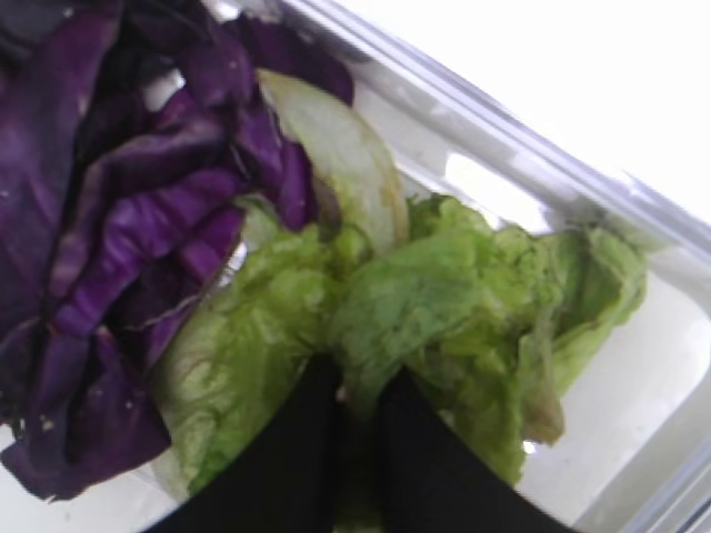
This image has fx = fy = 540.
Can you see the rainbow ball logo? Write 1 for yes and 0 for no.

0

